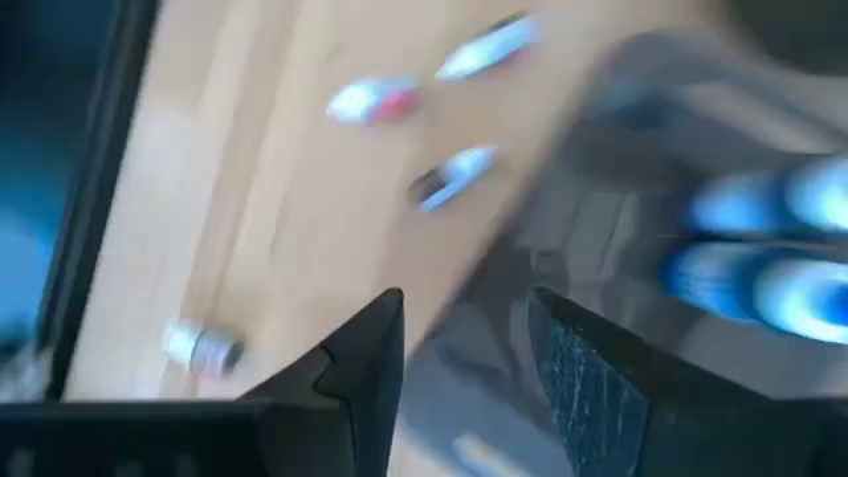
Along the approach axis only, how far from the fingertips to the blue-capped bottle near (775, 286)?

Still 3.8 cm.

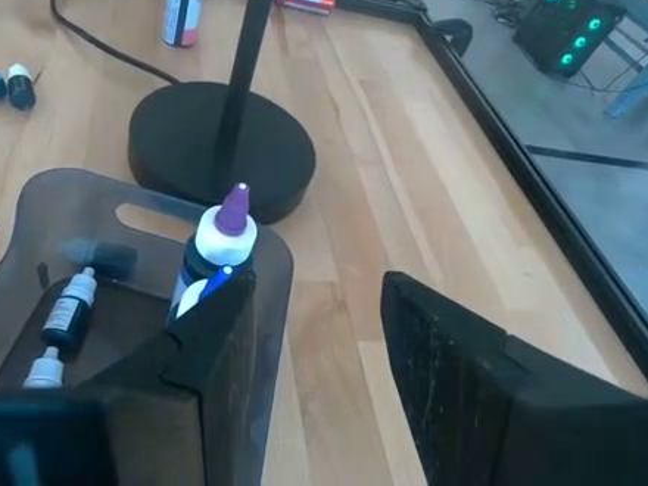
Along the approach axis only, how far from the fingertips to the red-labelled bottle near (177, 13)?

Still 42.1 cm.

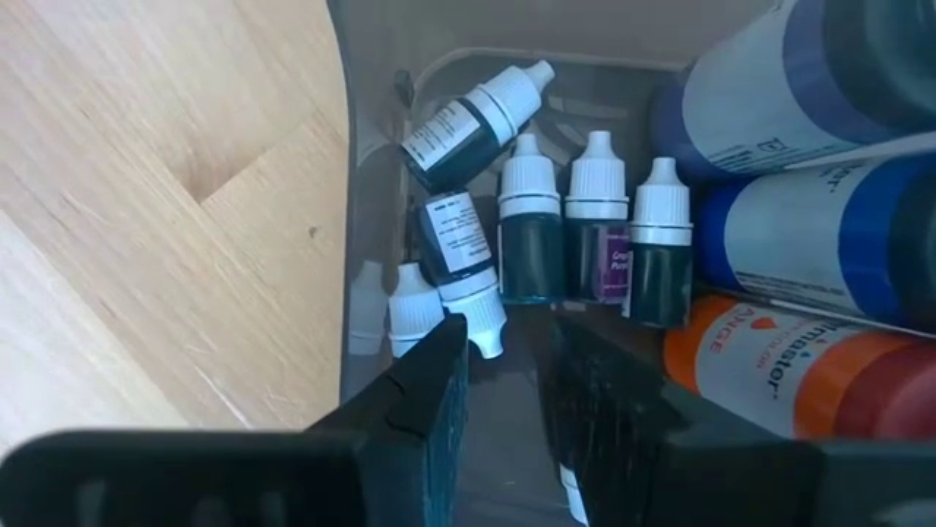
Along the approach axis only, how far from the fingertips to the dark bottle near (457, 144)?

Still 3.7 cm.

